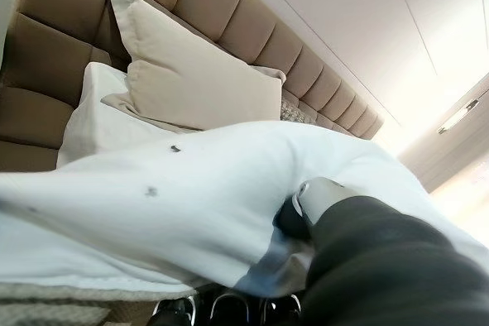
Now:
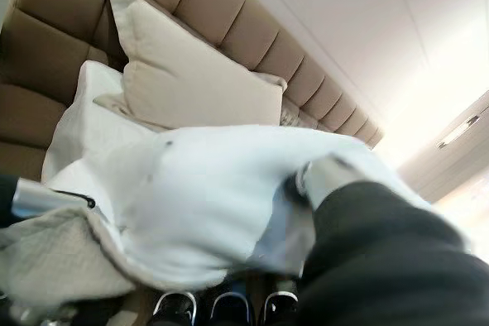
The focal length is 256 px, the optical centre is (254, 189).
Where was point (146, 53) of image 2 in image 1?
[148, 52]
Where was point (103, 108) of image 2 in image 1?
[111, 108]
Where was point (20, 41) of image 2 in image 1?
[25, 45]
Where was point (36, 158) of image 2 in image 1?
[49, 158]
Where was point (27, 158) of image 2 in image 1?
[40, 158]
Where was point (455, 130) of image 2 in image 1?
[455, 115]
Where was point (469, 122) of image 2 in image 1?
[468, 107]
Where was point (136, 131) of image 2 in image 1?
[144, 128]
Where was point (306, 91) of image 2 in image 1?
[305, 82]
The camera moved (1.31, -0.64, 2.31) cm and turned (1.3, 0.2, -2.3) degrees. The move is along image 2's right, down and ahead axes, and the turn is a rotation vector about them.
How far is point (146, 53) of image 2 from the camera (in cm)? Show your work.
Same point in image 1: (148, 52)
Lens distortion: small
With the camera's turn undone = (148, 52) rotated by (-1.3, -0.2, 2.3) degrees = (154, 55)
Shift in x = 154 - 146 = 8 px, too small to triangulate
Depth ≈ 72.7 cm
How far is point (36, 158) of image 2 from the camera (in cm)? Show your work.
Same point in image 1: (49, 158)
Lens distortion: small
With the camera's turn undone = (49, 158) rotated by (-1.3, -0.2, 2.3) degrees = (49, 156)
Shift in x = 49 - 36 = 13 px
Pixels from centre = 49 - 254 = -205 px
Depth = (focal length · move right - pixels from centre · move ahead) / shift = (256 · 1.31 - (-205) · 2.31) / 13 = (335.36 - (-473.55)) / 13 = 808.91 / 13 = 62.2 cm
